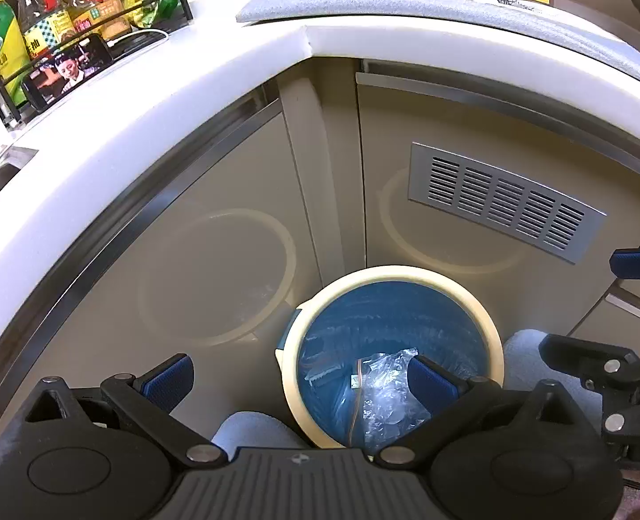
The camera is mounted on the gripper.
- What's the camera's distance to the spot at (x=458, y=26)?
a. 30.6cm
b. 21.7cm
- b
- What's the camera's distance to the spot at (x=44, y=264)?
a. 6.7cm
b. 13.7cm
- b
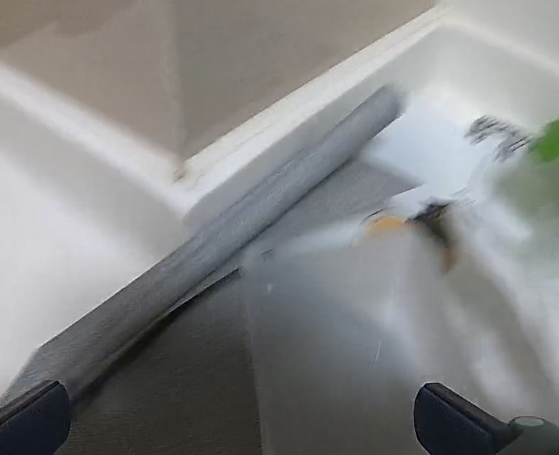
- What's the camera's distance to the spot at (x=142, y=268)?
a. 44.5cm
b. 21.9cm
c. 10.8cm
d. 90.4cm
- b
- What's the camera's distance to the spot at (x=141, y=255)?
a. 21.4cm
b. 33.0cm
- a
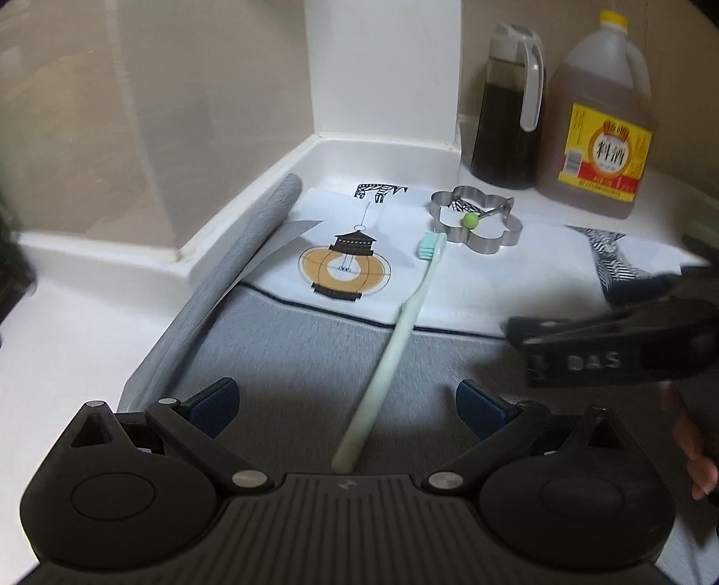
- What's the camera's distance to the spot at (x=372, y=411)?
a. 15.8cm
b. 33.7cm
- a
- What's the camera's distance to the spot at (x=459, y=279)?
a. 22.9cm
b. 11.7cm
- a
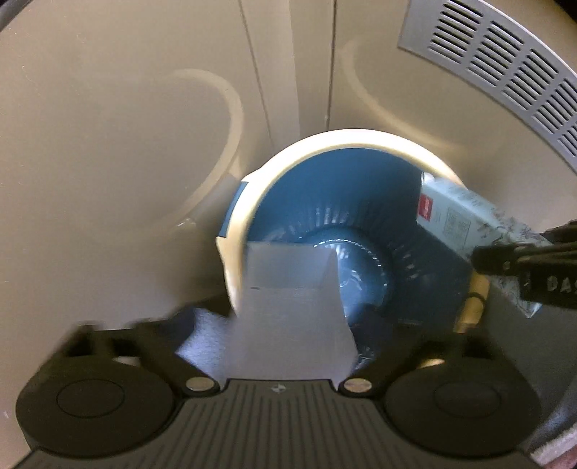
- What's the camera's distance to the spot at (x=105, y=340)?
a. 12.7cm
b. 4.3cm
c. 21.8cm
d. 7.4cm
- d
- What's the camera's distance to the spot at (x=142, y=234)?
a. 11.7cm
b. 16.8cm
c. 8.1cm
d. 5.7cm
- b
